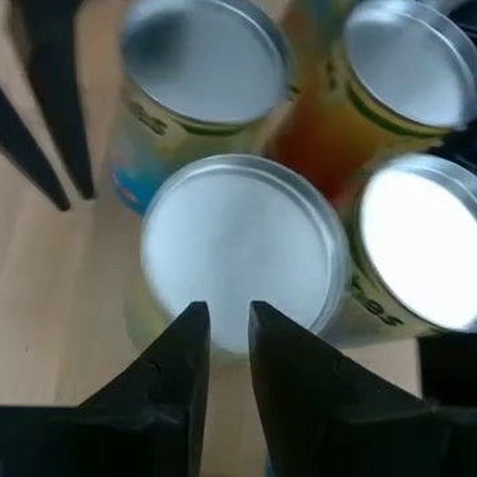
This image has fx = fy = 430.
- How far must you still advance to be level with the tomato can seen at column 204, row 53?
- 8.5 centimeters
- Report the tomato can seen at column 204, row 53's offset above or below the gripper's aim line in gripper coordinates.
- 6.8 centimeters up
